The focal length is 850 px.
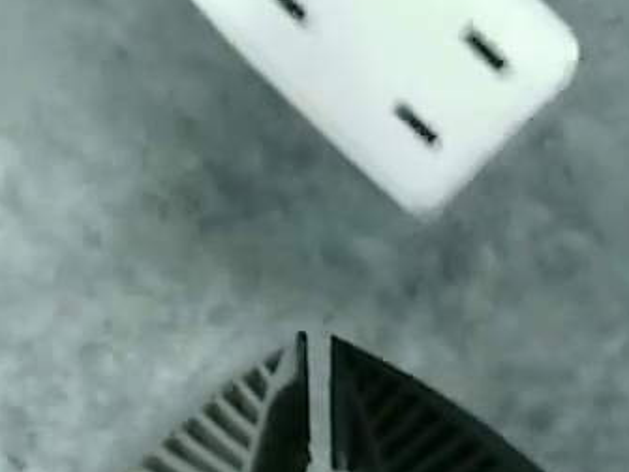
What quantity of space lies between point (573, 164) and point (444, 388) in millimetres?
40

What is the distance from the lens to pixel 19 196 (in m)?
0.140

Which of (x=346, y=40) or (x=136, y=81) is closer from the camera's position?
(x=346, y=40)

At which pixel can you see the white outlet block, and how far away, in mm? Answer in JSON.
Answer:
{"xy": [370, 25], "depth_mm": 102}

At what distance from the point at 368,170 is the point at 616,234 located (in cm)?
4.1

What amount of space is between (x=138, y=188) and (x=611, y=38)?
0.074 metres

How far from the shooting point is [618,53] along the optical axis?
116 millimetres

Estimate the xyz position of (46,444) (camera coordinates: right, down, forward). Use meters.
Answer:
(-0.045, 0.035, 0.149)

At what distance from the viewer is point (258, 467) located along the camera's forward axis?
10.0cm

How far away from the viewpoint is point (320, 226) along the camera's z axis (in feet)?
0.429

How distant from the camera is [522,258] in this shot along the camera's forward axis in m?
0.125

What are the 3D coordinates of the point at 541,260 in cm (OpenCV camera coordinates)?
(3.4, 0.4, 12.5)

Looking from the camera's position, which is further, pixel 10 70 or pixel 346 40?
pixel 10 70

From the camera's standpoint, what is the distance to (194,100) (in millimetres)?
131

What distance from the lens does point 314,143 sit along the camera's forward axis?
5.05 inches

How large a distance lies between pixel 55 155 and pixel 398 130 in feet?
0.198

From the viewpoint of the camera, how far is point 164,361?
0.462ft
